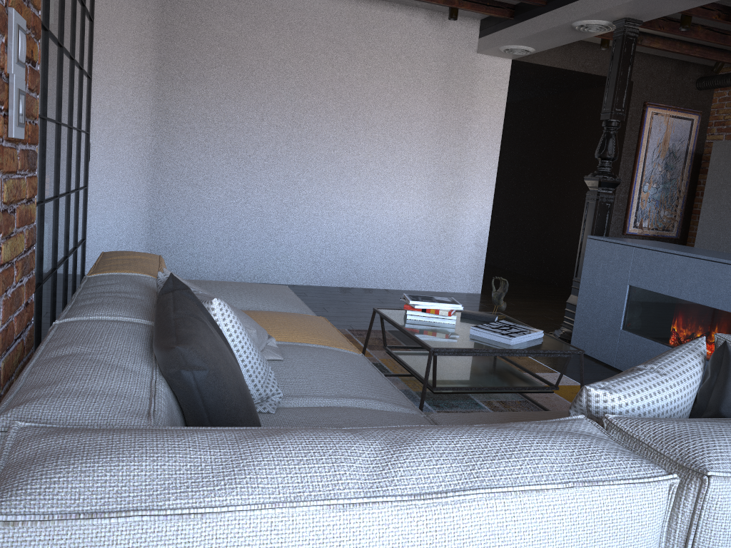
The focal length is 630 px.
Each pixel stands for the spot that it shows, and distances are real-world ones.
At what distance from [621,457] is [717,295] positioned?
2832 mm

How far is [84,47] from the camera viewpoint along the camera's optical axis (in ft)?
13.3

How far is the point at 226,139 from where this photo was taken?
570cm

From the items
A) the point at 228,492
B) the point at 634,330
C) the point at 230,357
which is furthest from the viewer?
the point at 634,330

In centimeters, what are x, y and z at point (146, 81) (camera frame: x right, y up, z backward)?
(-187, 168, -542)

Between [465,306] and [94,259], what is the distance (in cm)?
335

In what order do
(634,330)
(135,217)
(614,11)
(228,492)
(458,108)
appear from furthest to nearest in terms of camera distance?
(458,108) → (135,217) → (614,11) → (634,330) → (228,492)

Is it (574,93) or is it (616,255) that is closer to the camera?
(616,255)

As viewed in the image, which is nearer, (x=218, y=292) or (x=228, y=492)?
(x=228, y=492)

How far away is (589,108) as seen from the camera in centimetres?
756

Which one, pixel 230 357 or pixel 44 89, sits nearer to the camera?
pixel 230 357

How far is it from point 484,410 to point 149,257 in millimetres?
1730

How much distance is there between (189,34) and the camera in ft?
17.9

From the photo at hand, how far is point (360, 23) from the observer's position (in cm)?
587

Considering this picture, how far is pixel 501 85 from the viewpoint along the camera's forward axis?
6405 mm

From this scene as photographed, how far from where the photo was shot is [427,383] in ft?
9.03

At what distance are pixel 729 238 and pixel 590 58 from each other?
90.8 inches

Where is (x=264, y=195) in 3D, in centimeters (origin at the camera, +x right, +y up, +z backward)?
(-94, 77, -589)

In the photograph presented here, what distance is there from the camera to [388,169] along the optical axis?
244 inches

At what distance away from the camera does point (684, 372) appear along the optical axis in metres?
1.46

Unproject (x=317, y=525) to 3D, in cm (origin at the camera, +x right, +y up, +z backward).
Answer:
(-6, -33, -84)

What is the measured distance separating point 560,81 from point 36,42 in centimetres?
673

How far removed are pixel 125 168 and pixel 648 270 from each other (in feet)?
13.9
